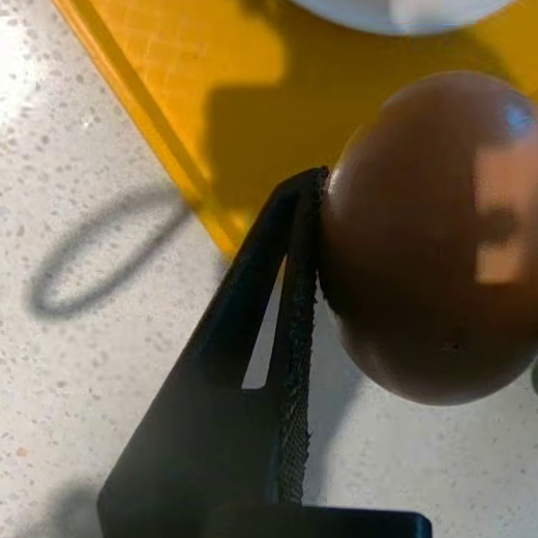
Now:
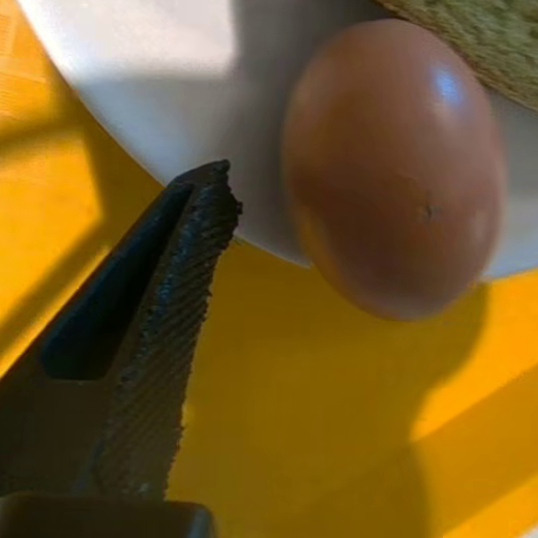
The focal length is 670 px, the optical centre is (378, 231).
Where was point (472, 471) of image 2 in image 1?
hidden
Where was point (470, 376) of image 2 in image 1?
hidden
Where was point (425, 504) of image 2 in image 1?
hidden
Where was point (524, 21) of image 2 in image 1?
out of view
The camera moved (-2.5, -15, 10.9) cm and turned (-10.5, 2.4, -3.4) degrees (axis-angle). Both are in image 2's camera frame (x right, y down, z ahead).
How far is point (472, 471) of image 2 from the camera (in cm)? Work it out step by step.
Same point in image 1: hidden, so can't triangulate
Depth ≈ 20.9 cm
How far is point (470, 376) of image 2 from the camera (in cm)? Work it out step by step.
Same point in image 1: hidden, so can't triangulate
Depth ≈ 21.4 cm
